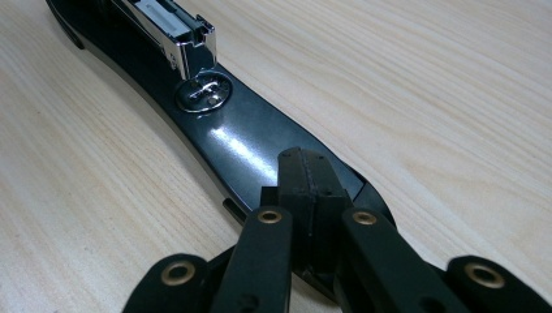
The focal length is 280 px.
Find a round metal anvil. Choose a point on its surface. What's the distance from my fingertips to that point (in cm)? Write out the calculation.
Where the fingertips would meet: pixel (298, 172), depth ≈ 11.2 cm
Round metal anvil: pixel (203, 91), depth ≈ 13.6 cm
Ahead = object depth − fingertip depth = 13.6 − 11.2 = 2.4 cm
Right of the fingertips ≈ -4.3 cm
Down from the fingertips ≈ -3.7 cm
Distance = √(ahead² + right² + down²) = √(2.4² + (-4.3)² + (-3.7)²) = 6.2 cm
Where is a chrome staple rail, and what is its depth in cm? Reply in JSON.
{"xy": [169, 24], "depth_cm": 11.4}
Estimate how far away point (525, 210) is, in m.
0.14
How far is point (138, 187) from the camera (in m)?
0.12
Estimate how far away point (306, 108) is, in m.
0.16
